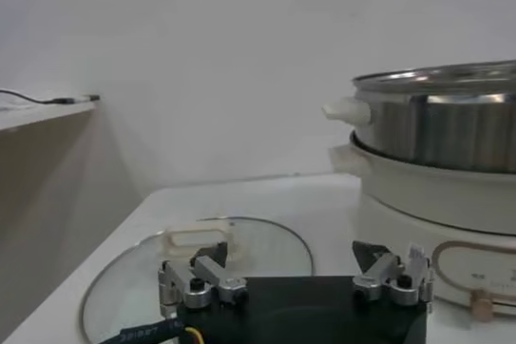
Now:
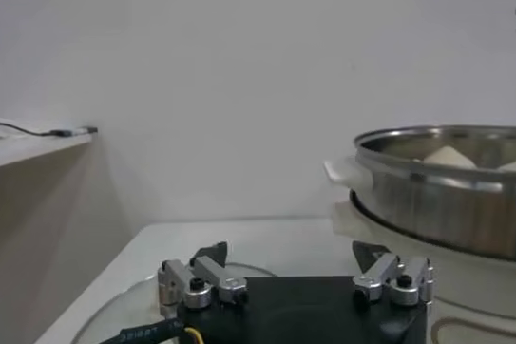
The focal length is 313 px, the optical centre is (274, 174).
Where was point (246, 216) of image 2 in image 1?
[252, 176]
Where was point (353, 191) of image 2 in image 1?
[353, 133]
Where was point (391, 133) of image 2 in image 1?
[391, 76]
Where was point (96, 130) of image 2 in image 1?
[98, 98]
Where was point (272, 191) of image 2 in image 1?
[276, 150]
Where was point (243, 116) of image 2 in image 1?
[243, 74]
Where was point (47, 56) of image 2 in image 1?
[42, 23]
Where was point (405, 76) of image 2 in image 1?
[408, 21]
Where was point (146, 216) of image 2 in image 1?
[154, 181]
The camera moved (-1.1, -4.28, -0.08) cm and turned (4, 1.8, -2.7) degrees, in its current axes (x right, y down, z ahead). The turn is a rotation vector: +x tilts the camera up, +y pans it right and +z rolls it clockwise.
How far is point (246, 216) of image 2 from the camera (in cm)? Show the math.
In image 1: (252, 176)
Lens distortion: small
With the camera's turn undone = (252, 176) rotated by (-4, -1.8, 2.7) degrees = (241, 197)
Parallax in y = 197 - 216 = -19 px
Pixels from centre = 197 - 174 = 23 px
Depth = (focal length * move down - pixels from centre * move ahead) / parallax = (313 * (-4.28) - 23 * (-0.08)) / (-19) = (-1339.64 - (-1.84)) / (-19) = -1337.8 / (-19) = 70.4 cm
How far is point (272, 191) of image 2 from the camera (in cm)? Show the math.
In image 1: (276, 150)
Lens distortion: small
With the camera's turn undone = (276, 150) rotated by (-4, -1.8, 2.7) degrees = (267, 172)
Parallax in y = 172 - 191 = -19 px
Pixels from centre = 172 - 174 = -2 px
Depth = (focal length * move down - pixels from centre * move ahead) / parallax = (313 * (-4.28) - (-2) * (-0.08)) / (-19) = (-1339.64 - 0.16) / (-19) = -1339.8 / (-19) = 70.5 cm
